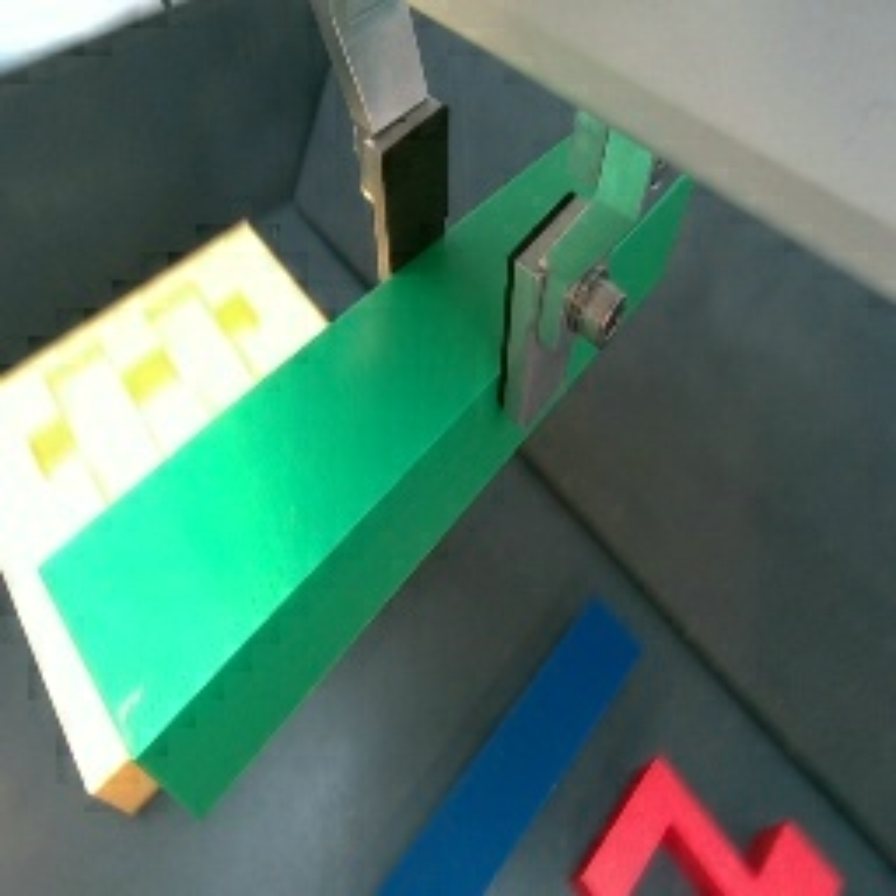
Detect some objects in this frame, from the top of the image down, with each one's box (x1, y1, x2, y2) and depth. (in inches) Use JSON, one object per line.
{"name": "yellow slotted block", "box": [0, 224, 326, 812], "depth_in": 14.1}
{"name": "blue rectangular block", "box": [382, 606, 637, 896], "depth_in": 11.0}
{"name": "red zigzag block", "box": [578, 760, 844, 896], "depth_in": 11.6}

